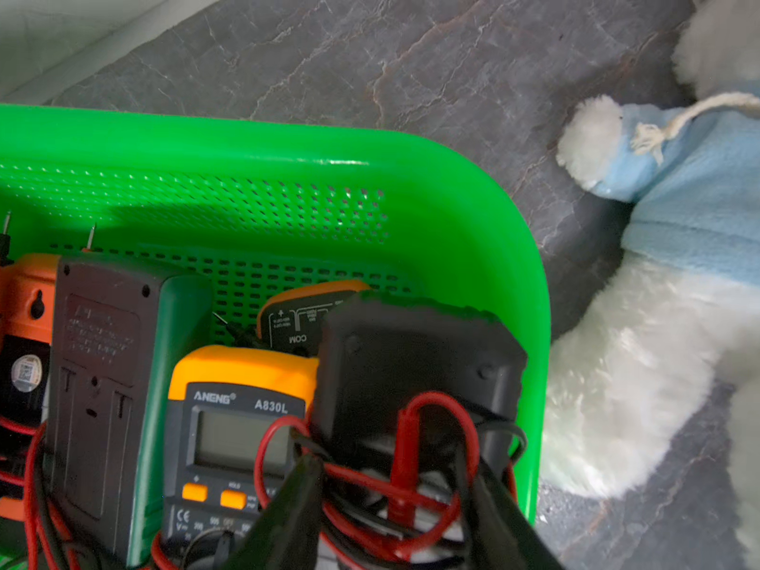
so is the basket at x=449, y=162 left of the tool tip or what
Yes or no?
No.
If the end effector wanted to touch the dark meter at x=415, y=355, how should it shift along each of its own axes?
Right 0.5 cm, then up 2.5 cm, then forward 1.8 cm.
With 10 cm more along my pointing direction, would I still be short of the basket at x=449, y=162? Yes or no?
No.
